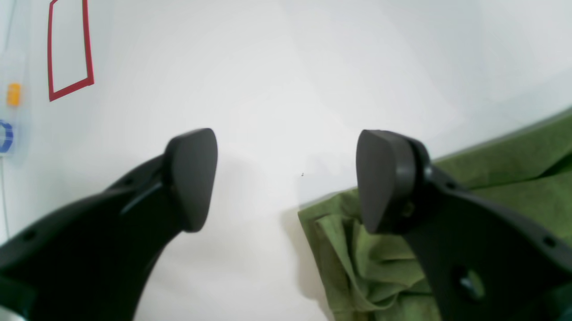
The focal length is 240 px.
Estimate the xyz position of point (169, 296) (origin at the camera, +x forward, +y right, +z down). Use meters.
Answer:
(0.256, -0.129, 0.142)

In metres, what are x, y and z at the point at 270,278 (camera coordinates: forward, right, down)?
(0.219, -0.018, 0.105)

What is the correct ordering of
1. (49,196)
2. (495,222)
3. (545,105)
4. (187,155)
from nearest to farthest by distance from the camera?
(495,222), (187,155), (545,105), (49,196)

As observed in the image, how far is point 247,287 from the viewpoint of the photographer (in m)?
0.23

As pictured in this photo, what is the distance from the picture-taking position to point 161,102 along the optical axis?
0.27m

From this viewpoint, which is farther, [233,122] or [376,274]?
[233,122]

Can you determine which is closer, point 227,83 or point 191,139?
point 191,139

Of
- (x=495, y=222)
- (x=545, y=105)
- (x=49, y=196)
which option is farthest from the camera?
(x=49, y=196)

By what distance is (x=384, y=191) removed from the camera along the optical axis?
0.256 feet

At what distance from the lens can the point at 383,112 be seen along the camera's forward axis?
190mm

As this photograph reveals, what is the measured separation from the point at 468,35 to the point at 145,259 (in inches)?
9.11

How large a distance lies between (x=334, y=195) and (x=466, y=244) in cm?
13.2

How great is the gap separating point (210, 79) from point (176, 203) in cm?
20.3

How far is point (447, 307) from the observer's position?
0.223ft

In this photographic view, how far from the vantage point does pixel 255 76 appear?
0.756ft

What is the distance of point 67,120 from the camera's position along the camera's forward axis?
1.085 feet

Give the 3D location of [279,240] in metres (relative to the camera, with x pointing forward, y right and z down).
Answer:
(0.217, -0.010, 0.069)

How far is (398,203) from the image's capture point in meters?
0.07

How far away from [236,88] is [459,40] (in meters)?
0.19

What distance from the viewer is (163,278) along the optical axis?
0.26 meters

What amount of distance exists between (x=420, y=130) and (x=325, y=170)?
0.08 meters

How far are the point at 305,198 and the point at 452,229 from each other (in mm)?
149

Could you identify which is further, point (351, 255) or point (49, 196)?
point (49, 196)
